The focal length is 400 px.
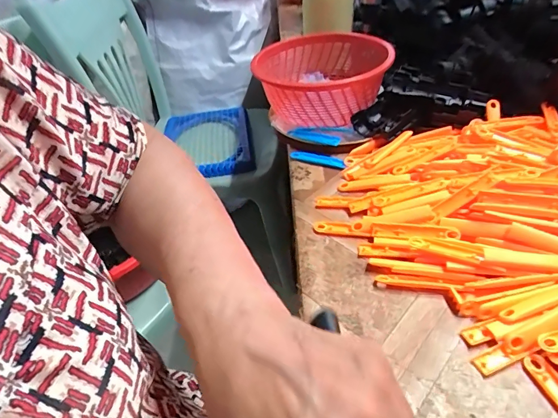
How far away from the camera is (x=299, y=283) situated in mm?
357

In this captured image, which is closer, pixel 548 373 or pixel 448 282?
pixel 548 373

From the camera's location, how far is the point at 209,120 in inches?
47.90

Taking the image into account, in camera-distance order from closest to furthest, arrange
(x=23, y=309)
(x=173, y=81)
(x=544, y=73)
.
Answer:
(x=23, y=309) < (x=544, y=73) < (x=173, y=81)

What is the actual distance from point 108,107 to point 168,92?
0.98 metres

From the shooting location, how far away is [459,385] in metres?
0.28

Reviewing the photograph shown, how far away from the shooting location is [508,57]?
477mm

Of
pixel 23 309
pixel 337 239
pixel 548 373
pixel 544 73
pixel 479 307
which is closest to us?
pixel 23 309

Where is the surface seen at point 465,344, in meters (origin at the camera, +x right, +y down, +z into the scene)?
(0.138, 0.100, 0.296)

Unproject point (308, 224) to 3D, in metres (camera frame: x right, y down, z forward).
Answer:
(0.030, 0.015, 0.409)

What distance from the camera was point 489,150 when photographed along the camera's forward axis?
419 millimetres

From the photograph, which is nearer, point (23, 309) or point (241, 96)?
point (23, 309)

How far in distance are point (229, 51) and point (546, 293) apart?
108.7 centimetres

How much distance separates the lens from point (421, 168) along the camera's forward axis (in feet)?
1.40

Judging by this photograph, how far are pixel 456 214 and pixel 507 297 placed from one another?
8.8cm

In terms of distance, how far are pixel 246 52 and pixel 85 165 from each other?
1.08m

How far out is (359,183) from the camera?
0.45 meters

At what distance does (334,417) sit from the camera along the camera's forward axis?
0.16 meters

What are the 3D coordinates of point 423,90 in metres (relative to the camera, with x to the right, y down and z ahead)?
(0.180, -0.148, 0.499)

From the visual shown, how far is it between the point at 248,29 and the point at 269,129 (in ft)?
0.99

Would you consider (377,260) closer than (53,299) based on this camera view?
No

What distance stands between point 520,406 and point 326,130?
0.35 m

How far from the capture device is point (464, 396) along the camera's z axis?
10.61 inches
